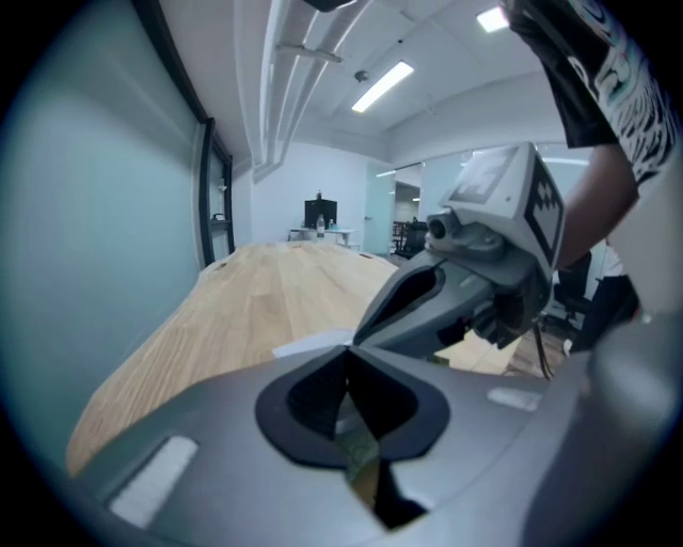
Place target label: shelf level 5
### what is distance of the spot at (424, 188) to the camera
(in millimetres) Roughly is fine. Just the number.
3187

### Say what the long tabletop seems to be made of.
It seems to be made of light-coloured wood.

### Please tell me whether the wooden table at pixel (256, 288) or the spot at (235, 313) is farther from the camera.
wooden table at pixel (256, 288)

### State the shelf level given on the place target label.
Shelf level 5

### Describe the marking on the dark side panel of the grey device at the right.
It has a black-and-white pattern of square blocks, like a fiducial marker.

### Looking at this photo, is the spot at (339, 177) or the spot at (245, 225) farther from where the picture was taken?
spot at (339, 177)

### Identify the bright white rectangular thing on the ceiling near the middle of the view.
It is a ceiling light.

